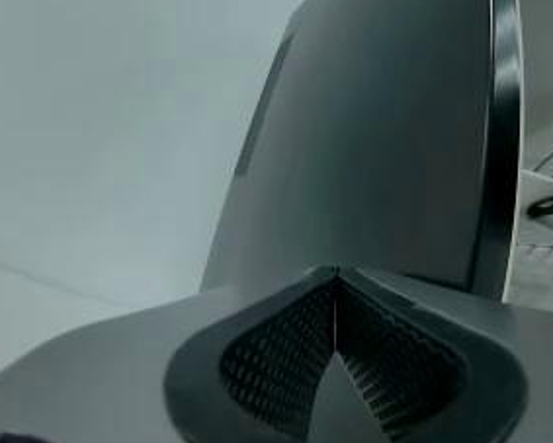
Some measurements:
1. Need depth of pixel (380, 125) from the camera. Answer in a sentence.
The distance from the camera to pixel (380, 125) is 13.3 centimetres.
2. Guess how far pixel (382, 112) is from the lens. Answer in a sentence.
Pixel (382, 112) sits 13.2 centimetres from the camera.
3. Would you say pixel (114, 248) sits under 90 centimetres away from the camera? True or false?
true
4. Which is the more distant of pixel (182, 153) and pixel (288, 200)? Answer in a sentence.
In terms of distance to the camera, between pixel (182, 153) and pixel (288, 200) the larger belongs to pixel (182, 153).
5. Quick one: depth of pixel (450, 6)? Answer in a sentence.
Pixel (450, 6) lies at roughly 9.7 centimetres from the camera.
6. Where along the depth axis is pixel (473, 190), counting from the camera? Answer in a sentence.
The depth of pixel (473, 190) is 8.5 centimetres.
